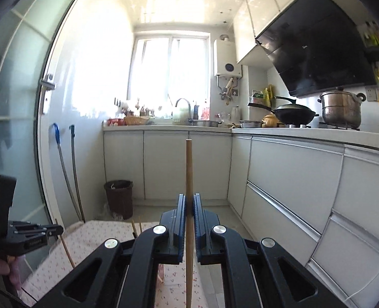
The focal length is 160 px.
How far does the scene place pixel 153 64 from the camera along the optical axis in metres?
1.863

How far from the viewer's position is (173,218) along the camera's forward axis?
8.7 cm

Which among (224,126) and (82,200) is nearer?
(82,200)

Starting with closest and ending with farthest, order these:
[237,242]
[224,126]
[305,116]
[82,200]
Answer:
[237,242] < [305,116] < [82,200] < [224,126]

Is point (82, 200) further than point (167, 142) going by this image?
No

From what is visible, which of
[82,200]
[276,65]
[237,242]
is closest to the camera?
[237,242]

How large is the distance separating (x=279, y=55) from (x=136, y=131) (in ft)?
4.657

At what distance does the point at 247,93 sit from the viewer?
1591 millimetres

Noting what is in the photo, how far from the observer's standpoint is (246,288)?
0.039 meters

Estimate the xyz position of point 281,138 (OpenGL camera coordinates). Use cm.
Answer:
(45.6, 8.3, -68.1)

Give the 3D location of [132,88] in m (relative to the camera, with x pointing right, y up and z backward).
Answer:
(-0.757, 0.882, -1.875)

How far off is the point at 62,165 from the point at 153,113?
1.386m

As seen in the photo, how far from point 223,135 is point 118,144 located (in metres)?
0.952

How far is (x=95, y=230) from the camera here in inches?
23.71

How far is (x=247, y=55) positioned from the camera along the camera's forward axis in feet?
4.180

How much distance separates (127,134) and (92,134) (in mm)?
318

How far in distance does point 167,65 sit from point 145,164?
4.520 ft

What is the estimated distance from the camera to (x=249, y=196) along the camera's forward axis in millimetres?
1022

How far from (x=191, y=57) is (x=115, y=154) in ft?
5.259

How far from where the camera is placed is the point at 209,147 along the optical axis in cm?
139.1

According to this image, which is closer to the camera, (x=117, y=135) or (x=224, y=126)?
(x=117, y=135)

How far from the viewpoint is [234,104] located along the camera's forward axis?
1.858m

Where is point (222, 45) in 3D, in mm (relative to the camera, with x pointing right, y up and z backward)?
(415, 1393, -1611)
